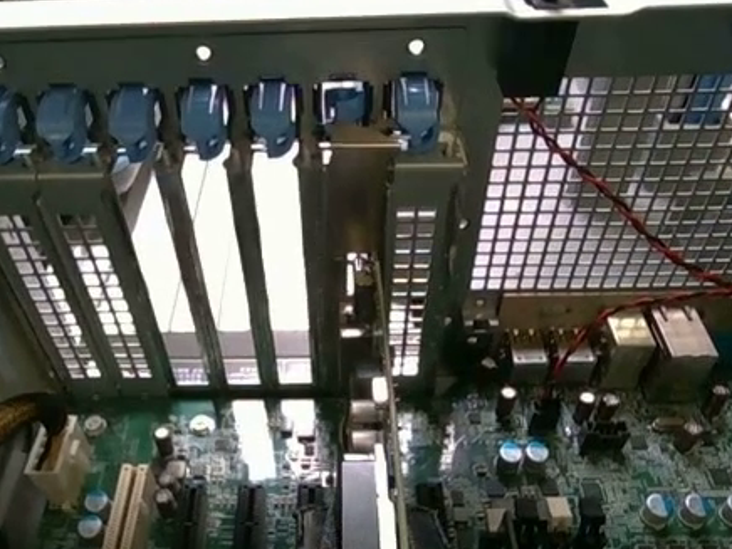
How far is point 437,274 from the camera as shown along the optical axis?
22.0 centimetres

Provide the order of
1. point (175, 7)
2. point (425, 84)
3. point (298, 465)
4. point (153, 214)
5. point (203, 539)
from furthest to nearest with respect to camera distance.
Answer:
point (153, 214), point (298, 465), point (203, 539), point (425, 84), point (175, 7)

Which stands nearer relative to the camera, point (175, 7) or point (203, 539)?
point (175, 7)

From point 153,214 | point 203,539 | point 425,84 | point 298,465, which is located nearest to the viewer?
point 425,84

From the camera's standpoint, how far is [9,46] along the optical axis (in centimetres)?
17.1

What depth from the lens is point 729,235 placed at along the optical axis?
242 millimetres

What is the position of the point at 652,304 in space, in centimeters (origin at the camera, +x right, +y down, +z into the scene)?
(10.8, 1.2, 25.9)

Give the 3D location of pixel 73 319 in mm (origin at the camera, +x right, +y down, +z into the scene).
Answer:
(-104, 16, 226)

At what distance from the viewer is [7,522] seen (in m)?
0.205

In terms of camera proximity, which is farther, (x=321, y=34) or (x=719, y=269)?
(x=719, y=269)

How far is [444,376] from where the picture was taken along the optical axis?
0.270 m

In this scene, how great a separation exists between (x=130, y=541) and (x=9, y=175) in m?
0.120

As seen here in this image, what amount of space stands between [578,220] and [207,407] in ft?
0.509

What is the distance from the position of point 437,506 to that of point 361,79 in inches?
5.57

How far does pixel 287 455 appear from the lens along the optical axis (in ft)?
0.800

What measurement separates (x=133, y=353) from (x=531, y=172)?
15.5cm

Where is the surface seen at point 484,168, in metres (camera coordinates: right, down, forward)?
(0.036, -0.033, 0.209)

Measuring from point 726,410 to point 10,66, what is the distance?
27.5 cm

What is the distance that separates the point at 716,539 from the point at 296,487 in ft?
0.463

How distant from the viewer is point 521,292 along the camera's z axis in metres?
0.255

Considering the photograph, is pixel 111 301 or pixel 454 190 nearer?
pixel 454 190

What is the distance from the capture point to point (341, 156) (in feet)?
0.607

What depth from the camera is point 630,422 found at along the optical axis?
258 millimetres
